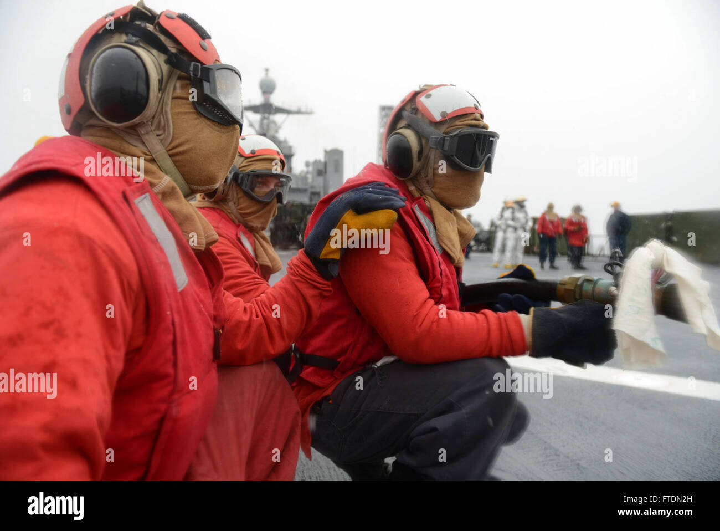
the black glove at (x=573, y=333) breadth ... 12 centimetres
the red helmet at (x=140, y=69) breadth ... 18 centimetres
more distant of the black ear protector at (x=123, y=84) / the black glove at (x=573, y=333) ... the black glove
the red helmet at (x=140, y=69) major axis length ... 27 centimetres
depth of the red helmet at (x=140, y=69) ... 86 centimetres
